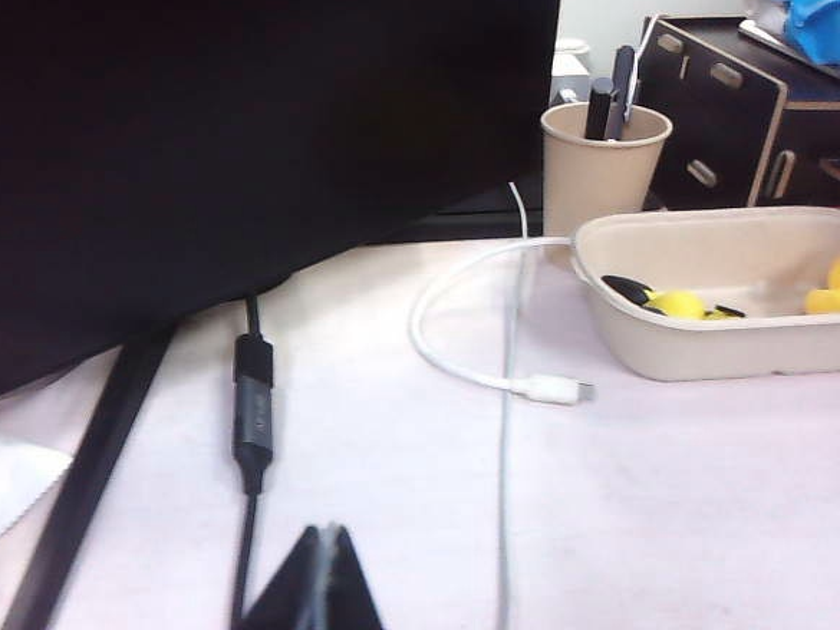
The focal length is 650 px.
Operator: How far should I advance the hand so its fingertips are level with the yellow black-eared doll at (671, 300) in mm?
Robot: 233
Operator: how much do we shift the wrist sideways to center the fingers on the yellow black-eared doll at (671, 300)
[mm] Count right as positive.
Robot: 153
